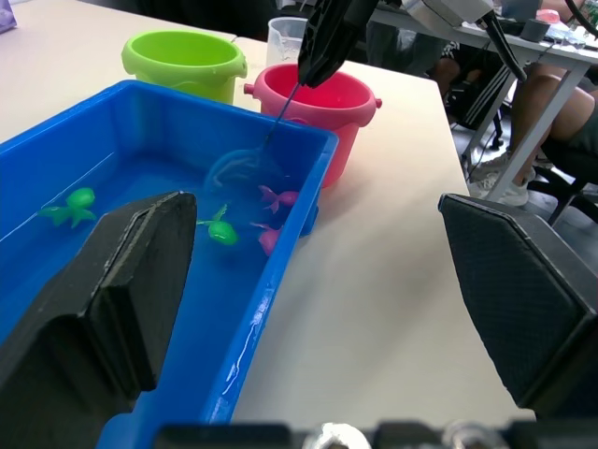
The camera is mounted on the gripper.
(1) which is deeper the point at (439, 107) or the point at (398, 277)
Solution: point at (439, 107)
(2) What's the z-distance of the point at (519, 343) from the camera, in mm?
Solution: 68
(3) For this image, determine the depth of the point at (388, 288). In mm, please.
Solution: 273
